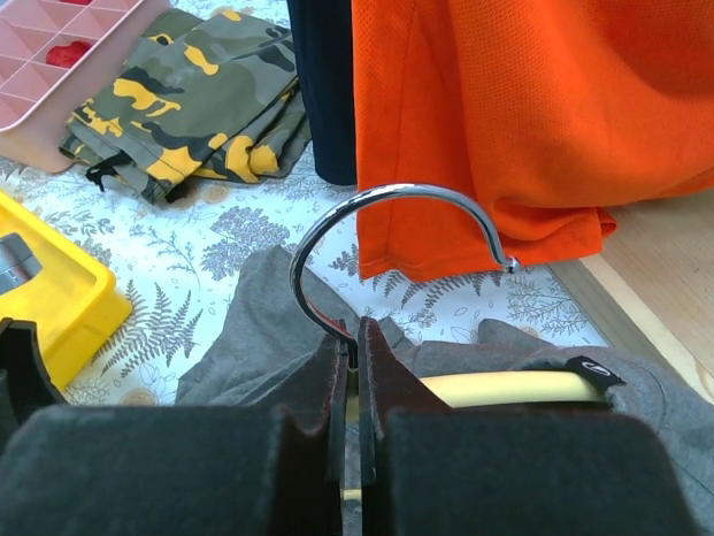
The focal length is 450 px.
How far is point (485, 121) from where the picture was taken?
22.1cm

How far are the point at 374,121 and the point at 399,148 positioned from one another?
0.028 m

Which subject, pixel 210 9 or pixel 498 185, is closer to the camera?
pixel 498 185

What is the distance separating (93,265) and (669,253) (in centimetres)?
49.8

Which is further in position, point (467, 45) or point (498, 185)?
point (498, 185)

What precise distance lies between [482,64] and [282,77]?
1.262ft

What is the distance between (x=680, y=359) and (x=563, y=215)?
0.119 metres

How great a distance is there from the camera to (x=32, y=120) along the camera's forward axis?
0.505m

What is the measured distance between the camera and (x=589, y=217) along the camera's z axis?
1.067ft

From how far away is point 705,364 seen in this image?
1.072ft

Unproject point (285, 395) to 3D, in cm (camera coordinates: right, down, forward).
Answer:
(-1.3, 2.4, 8.5)

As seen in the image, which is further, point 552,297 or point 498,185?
point 552,297

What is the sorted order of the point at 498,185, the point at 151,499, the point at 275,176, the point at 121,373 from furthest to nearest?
1. the point at 275,176
2. the point at 121,373
3. the point at 498,185
4. the point at 151,499

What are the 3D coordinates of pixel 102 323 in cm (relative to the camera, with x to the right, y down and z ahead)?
(-23.5, 5.1, 41.5)

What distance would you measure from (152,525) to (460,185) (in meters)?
0.279

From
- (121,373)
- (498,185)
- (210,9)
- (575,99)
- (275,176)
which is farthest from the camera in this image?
(210,9)

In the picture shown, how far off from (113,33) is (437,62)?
1.689 feet

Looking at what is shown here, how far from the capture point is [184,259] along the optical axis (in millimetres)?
467

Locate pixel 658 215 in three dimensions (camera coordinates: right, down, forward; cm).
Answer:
(26.4, -4.6, 39.0)

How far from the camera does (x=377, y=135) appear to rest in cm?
24.1

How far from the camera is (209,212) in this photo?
1.619 feet

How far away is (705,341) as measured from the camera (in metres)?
0.335

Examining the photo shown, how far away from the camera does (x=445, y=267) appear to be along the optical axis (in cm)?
34.7
